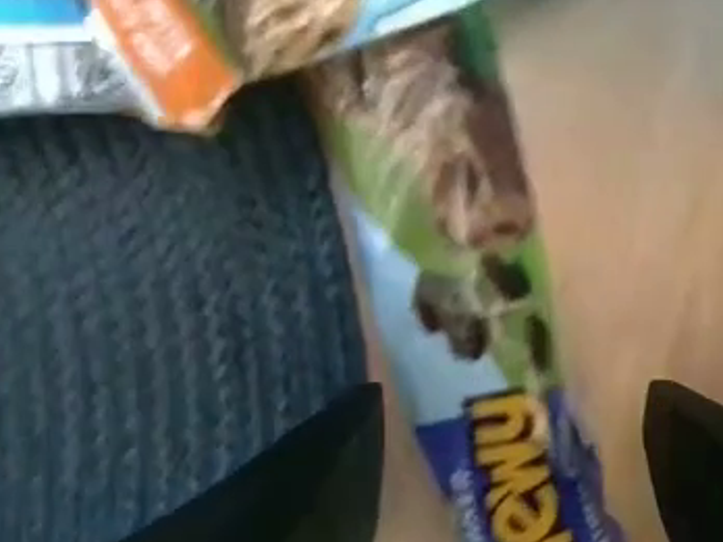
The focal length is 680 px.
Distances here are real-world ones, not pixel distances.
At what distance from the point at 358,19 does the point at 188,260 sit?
49 mm

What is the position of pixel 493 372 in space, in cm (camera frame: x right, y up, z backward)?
(1.9, -1.5, -9.6)

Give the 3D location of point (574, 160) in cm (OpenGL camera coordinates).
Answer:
(3.8, 2.0, -11.8)

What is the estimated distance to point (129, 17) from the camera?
0.313ft

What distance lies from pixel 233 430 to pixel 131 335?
2.3cm

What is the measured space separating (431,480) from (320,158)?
0.06m

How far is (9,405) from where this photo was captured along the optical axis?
0.12m

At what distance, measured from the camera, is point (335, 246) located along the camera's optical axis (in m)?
0.12

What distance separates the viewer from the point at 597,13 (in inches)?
4.76

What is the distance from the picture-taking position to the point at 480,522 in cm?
9.4

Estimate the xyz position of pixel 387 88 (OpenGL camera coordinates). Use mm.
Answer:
(4, 28, -103)

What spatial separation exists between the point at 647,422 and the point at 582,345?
0.067 ft

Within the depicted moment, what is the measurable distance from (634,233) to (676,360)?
0.02m

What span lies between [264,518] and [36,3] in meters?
0.08

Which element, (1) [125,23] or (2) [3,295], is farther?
(2) [3,295]

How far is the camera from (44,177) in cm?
12.1

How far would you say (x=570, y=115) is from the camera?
11.9 cm

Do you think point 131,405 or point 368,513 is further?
point 131,405

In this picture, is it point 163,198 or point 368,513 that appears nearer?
point 368,513

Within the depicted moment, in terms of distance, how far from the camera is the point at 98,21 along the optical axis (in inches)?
3.79

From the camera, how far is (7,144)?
4.67 inches
